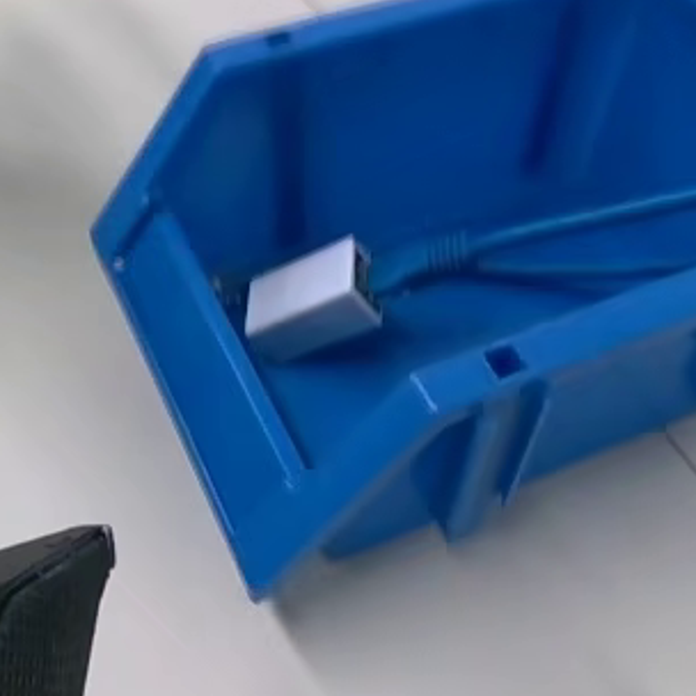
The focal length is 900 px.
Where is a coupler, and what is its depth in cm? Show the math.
Location: (303, 301)
Edge pixels: (292, 262), (328, 346)
Size in the image = √((328 − 292)² + (346 − 262)²) = 91 px
True size ≈ 2.5 cm
Depth = focal length × true size ÷ size in the image = 900 × 2.5 ÷ 91 = 24.7 cm
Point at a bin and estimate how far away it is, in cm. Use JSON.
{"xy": [360, 470], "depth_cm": 17.8}
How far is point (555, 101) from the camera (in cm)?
26.5
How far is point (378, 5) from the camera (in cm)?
22.8
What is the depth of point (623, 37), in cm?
25.5
